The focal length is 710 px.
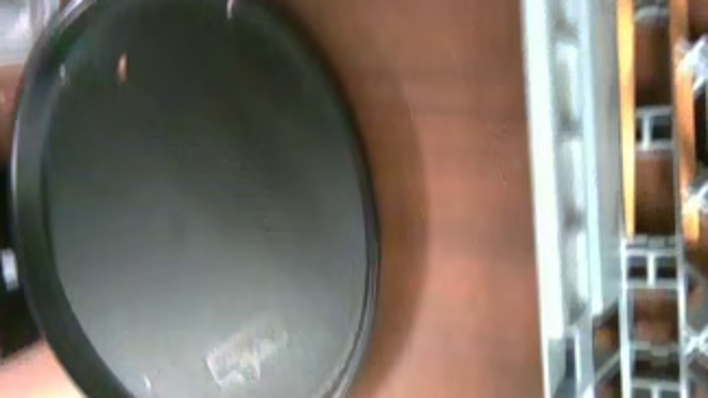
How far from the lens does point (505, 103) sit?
384mm

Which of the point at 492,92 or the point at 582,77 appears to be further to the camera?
the point at 492,92

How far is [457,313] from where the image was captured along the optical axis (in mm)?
415

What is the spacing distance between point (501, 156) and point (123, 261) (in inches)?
12.88

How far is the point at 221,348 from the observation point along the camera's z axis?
52.3 centimetres

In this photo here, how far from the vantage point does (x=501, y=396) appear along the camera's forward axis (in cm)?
40.5

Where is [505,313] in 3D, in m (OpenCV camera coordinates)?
(0.087, 0.065, 0.398)

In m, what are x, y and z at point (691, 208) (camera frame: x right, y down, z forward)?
(0.156, 0.004, 0.317)

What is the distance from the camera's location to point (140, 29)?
0.53 m

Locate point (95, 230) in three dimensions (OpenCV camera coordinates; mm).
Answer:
(-207, 26, 585)

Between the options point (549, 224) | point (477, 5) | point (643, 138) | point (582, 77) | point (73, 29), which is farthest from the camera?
point (73, 29)

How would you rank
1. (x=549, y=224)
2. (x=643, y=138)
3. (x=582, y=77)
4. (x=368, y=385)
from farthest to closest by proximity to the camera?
(x=368, y=385), (x=643, y=138), (x=582, y=77), (x=549, y=224)

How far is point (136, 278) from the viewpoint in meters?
0.56

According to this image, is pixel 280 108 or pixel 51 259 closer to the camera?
pixel 280 108

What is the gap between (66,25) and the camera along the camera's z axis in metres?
0.55

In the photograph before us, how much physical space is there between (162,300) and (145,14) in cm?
21.1

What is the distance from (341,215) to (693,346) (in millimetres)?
217

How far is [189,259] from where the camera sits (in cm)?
53.0

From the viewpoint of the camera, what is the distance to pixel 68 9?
0.55m

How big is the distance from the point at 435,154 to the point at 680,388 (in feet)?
0.59

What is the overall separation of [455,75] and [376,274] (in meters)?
0.13

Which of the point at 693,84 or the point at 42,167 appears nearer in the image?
the point at 693,84
